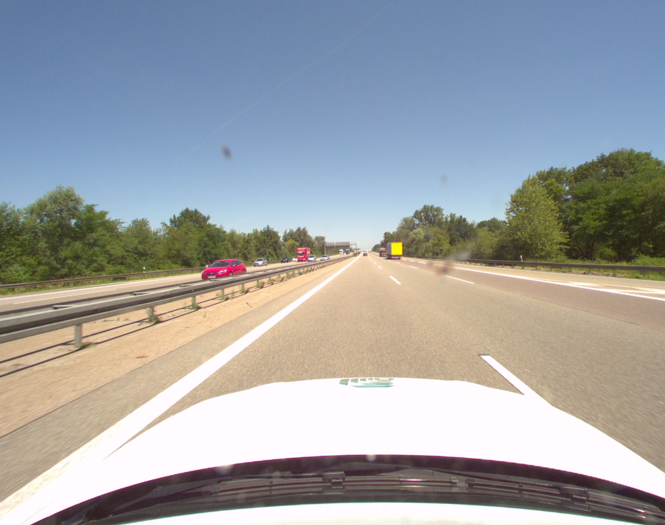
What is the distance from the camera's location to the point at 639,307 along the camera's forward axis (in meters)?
8.39

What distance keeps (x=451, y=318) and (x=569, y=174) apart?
85280mm

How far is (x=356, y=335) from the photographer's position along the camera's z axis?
623 cm

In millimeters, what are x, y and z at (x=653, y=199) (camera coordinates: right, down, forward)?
(37180, -7179, 35404)

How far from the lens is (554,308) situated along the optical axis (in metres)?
8.61

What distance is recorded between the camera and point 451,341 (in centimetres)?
561

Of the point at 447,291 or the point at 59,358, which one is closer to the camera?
the point at 59,358

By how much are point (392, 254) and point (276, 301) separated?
2669 inches

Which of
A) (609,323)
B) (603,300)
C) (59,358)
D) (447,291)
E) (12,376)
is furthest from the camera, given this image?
(447,291)

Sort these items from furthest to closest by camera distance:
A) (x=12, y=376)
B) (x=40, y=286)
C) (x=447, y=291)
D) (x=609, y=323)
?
(x=40, y=286) → (x=447, y=291) → (x=609, y=323) → (x=12, y=376)

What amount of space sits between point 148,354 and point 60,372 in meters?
1.04

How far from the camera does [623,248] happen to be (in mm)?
41431

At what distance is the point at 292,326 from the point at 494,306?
573 cm

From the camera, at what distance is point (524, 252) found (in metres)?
35.3

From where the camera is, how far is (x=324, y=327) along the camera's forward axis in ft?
23.4

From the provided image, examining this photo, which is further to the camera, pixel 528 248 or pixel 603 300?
pixel 528 248

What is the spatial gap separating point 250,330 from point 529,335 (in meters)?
5.38

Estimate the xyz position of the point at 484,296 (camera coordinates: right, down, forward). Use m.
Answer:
(5.33, 1.17, 11.28)

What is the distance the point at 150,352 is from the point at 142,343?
2.81 feet

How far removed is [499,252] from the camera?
129 feet

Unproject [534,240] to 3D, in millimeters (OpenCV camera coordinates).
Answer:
(21913, -2297, 34241)

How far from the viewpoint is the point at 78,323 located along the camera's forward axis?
592 centimetres

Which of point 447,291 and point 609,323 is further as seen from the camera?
point 447,291
